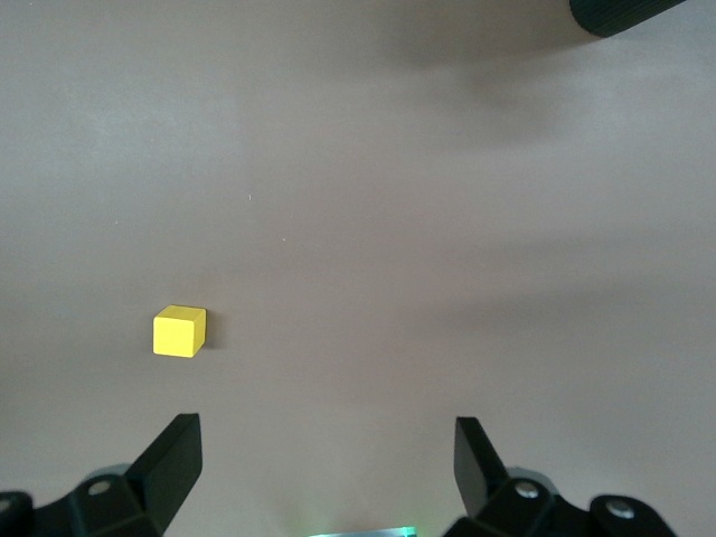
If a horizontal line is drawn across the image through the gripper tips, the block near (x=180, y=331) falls above it.
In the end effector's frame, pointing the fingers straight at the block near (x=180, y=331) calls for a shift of 0.21 meters left and 0.06 meters down.
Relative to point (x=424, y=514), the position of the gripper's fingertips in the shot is higher.
